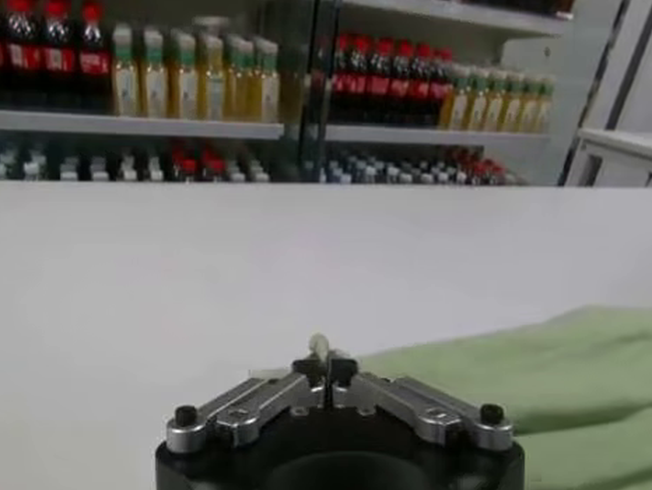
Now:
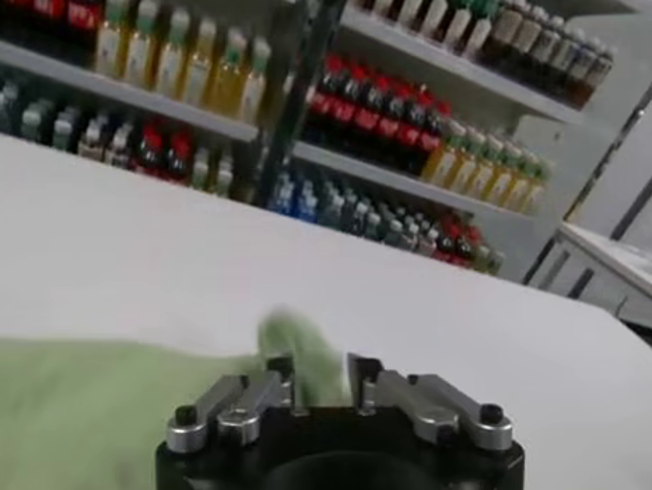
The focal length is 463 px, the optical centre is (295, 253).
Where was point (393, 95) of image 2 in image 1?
[397, 56]
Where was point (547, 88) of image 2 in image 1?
[531, 7]
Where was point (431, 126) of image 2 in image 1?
[438, 75]
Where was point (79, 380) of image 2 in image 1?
[438, 355]
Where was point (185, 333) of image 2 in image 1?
[456, 299]
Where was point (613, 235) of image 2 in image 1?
[606, 131]
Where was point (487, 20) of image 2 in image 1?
out of view
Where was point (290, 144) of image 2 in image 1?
[320, 131]
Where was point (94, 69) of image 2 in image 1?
[116, 112]
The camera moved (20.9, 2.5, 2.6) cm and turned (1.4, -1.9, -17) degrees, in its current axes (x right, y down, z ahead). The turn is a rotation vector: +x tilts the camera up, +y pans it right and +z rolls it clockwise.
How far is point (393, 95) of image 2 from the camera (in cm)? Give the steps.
In image 1: (397, 56)
Lens distortion: small
Without the rotation = (397, 56) rotated by (-1.4, 1.9, 17) degrees = (464, 108)
Parallax in x = 464 - 393 = 71 px
Pixels from centre = 464 - 295 = 169 px
Depth = (focal length * move right - pixels from centre * move ahead) / parallax = (463 * 20.9 - 169 * 2.6) / 71 = (9676.7 - 439.4) / 71 = 9237.3 / 71 = 130.1 cm
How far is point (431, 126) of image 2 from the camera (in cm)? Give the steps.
In image 1: (438, 75)
Lens distortion: small
Without the rotation = (438, 75) rotated by (-1.4, 1.9, 17) degrees = (498, 137)
Parallax in x = 498 - 431 = 67 px
Pixels from centre = 498 - 295 = 203 px
Depth = (focal length * move right - pixels from centre * move ahead) / parallax = (463 * 20.9 - 203 * 2.6) / 67 = (9676.7 - 527.8) / 67 = 9148.9 / 67 = 136.6 cm
